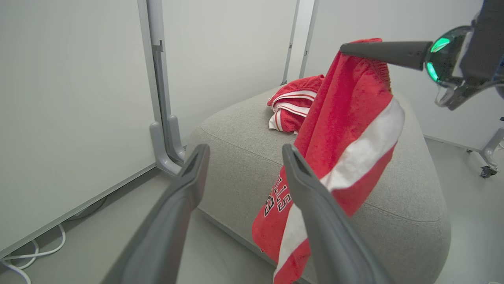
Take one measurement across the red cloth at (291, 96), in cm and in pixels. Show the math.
Physical size ≈ 12.0 cm
Edges: (276, 129), (301, 78)
Apparent size = √((301 − 276)² + (129 − 78)²) = 57 px
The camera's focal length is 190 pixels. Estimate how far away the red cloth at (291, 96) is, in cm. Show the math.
Depth = focal length × physical size ÷ apparent size = 190 × 12.0 ÷ 57 = 40.0 cm
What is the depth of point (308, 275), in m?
0.38
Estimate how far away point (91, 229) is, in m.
0.55
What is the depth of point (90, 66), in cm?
45.3
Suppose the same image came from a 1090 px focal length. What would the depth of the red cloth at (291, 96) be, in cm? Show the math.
Depth = focal length × physical size ÷ apparent size = 1090 × 12.0 ÷ 57 = 229.5 cm
